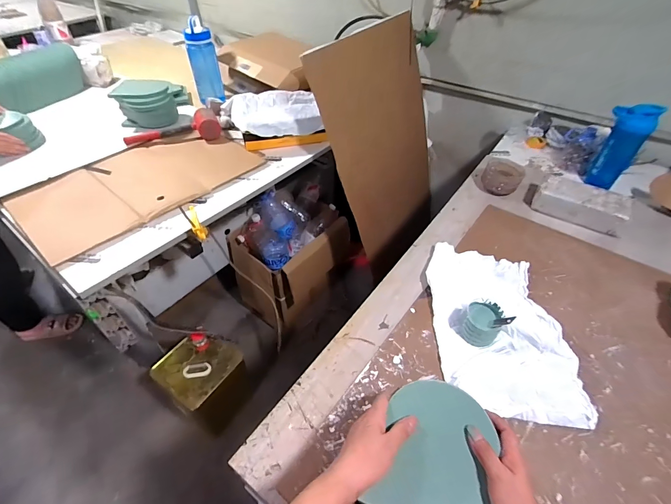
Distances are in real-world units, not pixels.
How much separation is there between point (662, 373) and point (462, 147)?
3.590 ft

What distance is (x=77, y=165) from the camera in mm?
1093

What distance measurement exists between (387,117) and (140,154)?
2.846 feet

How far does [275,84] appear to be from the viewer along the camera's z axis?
127.9 cm

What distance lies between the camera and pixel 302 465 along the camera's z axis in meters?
0.49

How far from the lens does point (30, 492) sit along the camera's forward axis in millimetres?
1209

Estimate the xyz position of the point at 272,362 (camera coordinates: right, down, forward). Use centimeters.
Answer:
(-28.2, 49.4, 153.9)

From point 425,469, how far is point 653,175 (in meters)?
1.14

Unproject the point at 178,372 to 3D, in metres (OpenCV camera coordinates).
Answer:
(-0.550, 0.422, 1.209)

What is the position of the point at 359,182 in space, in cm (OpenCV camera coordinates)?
(8.9, -26.0, 129.1)

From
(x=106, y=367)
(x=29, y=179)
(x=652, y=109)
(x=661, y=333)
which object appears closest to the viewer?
(x=661, y=333)

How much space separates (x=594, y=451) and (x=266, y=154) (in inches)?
44.19

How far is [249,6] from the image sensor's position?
186.7 cm

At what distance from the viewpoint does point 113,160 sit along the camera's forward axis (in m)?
1.12

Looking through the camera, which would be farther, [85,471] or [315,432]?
[85,471]

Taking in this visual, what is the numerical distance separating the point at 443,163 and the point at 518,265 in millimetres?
901

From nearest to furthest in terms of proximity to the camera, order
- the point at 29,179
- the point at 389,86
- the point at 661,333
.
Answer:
the point at 661,333 < the point at 29,179 < the point at 389,86

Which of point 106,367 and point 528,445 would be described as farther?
point 106,367

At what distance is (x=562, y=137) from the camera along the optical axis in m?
1.14

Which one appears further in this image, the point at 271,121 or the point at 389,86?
the point at 389,86

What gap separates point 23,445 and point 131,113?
4.307 ft

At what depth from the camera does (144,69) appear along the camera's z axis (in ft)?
6.17

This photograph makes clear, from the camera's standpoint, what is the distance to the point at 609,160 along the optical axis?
95.9 centimetres
